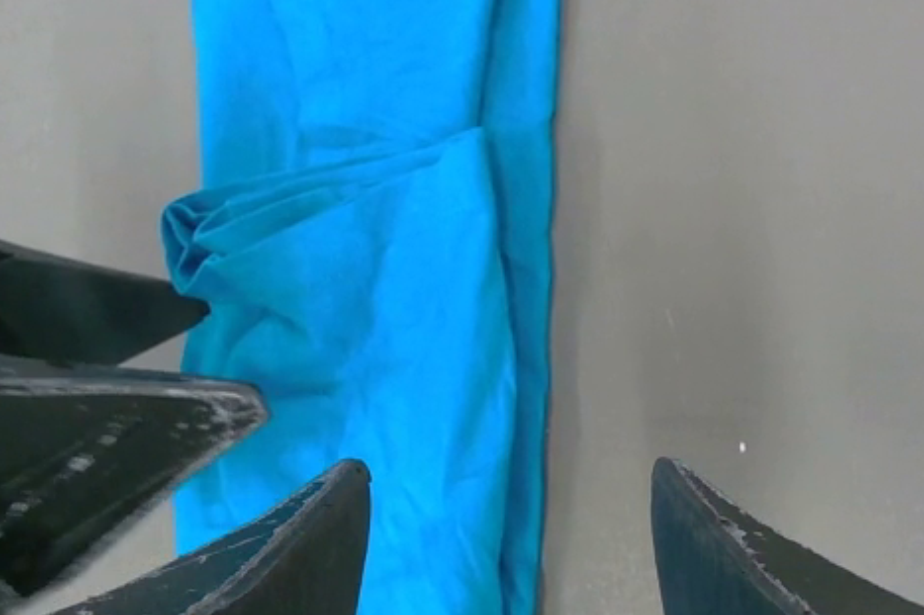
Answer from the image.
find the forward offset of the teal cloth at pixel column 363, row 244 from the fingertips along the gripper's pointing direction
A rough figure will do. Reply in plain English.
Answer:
0.12 meters or so.
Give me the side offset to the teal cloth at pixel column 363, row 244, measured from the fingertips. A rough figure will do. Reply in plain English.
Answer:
0.05 meters to the left.
